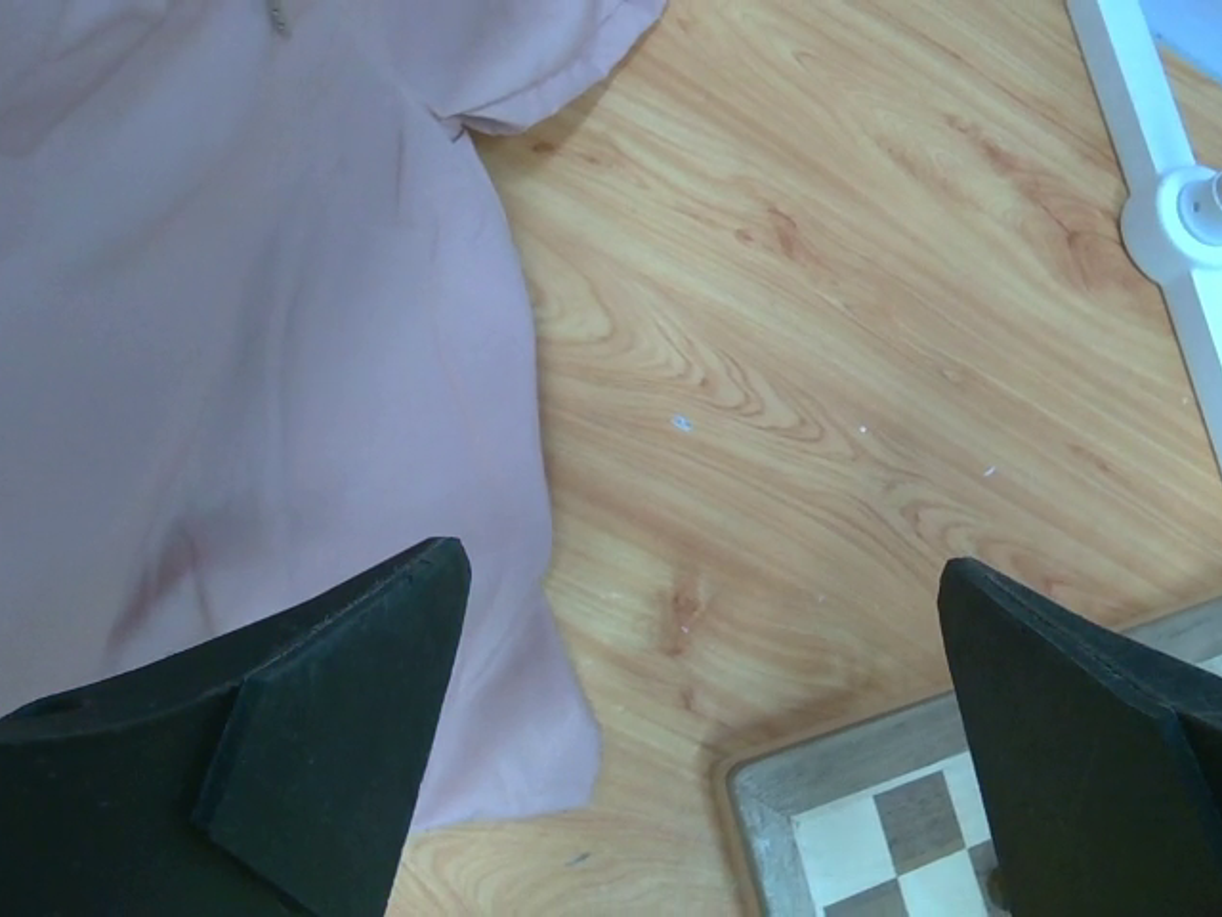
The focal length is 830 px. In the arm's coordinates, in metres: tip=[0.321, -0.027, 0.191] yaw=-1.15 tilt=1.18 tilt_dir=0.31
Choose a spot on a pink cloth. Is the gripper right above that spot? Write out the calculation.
Pink cloth: pixel (209, 367)
Where the gripper would land: (582, 642)
Error right in the picture ~ -0.116 m
Error up in the picture ~ 0.061 m
Picture right, in the arm's axes = (cos(yaw), sin(yaw)) = (cos(-1.15), sin(-1.15)) = (0.408, -0.913)
Picture up, in the arm's axes = (-sin(yaw), cos(yaw)) = (0.913, 0.408)
Move = error right * picture right + error up * picture up = -0.116 * (0.408, -0.913) + 0.061 * (0.913, 0.408) = (0.008, 0.131) m
Goal = tip + move = (0.321, -0.027) + (0.008, 0.131) = (0.329, 0.104) m
Distance to move = sqrt(0.008**2 + 0.131**2) = 0.131 m
Lined up (within 0.02 m)? 0.131 >= 0.02, so no
